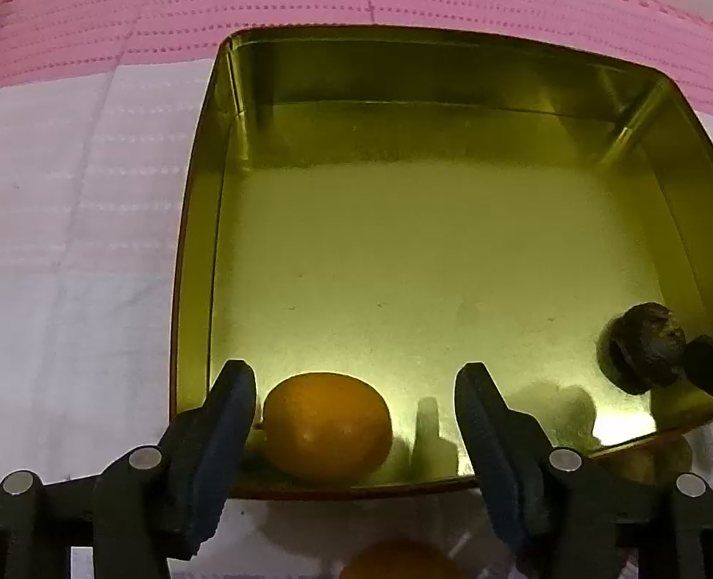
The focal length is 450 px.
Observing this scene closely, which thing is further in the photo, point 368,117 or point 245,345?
point 368,117

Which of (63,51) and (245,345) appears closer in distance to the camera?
(245,345)

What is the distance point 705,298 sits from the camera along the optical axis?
185 mm

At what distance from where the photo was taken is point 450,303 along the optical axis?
17.7 centimetres

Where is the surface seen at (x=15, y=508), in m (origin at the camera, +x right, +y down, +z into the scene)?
(-0.060, 0.041, 0.057)

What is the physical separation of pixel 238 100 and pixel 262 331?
10.7 cm

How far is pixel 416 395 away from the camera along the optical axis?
0.162m

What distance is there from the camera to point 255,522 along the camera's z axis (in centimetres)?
14.0

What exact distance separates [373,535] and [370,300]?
0.088 meters

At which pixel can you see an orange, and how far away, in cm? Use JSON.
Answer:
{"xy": [327, 426], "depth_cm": 12.2}

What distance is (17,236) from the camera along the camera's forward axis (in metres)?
0.171

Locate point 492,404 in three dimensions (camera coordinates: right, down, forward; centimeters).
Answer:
(3.1, 2.7, 9.8)

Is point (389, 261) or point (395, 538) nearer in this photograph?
point (395, 538)

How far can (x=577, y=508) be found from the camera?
64 mm

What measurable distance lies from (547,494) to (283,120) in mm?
192

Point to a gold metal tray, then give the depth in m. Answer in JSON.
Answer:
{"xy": [454, 226], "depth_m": 0.191}

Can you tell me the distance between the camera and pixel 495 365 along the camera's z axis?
0.554 feet

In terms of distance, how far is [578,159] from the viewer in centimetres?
21.4

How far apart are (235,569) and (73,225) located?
158 mm
